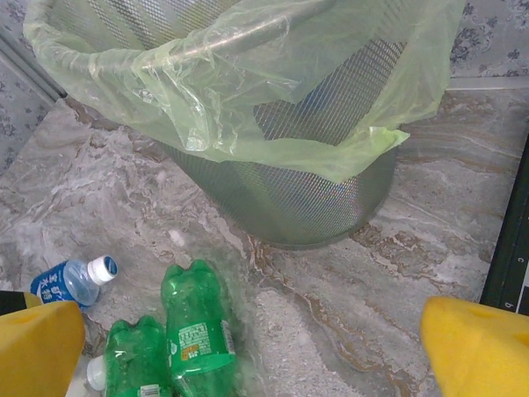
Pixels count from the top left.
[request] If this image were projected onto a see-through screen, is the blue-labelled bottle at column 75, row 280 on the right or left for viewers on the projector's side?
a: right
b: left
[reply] b
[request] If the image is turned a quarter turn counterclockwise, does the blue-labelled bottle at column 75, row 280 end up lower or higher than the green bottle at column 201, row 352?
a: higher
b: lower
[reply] b
